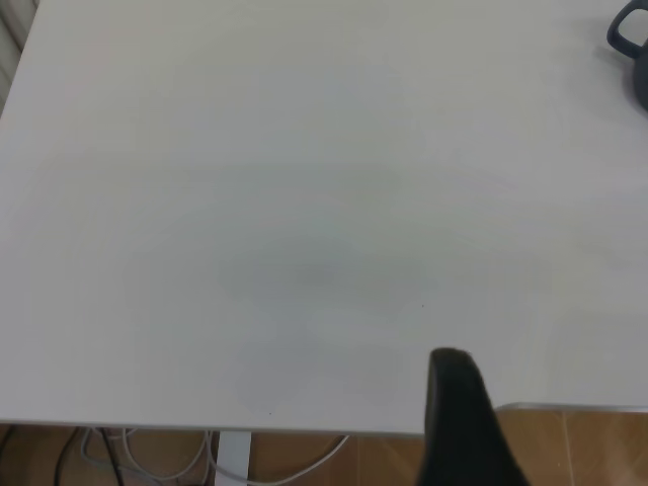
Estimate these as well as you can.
Tell me how far into the scene the spot at pixel 274,93 sits, measured from the camera.
Answer:
24.1 inches.
Need depth of the spot at pixel 230,380 from the camera.
Answer:
19.3 inches.
Does the spot at pixel 471,318 lie farther from the camera than the spot at pixel 325,66? Write 1 for yes and 0 for no.
Answer:
0
Out of the spot at pixel 57,24 and the spot at pixel 148,236, which one is the farther away?
Answer:
The spot at pixel 57,24.
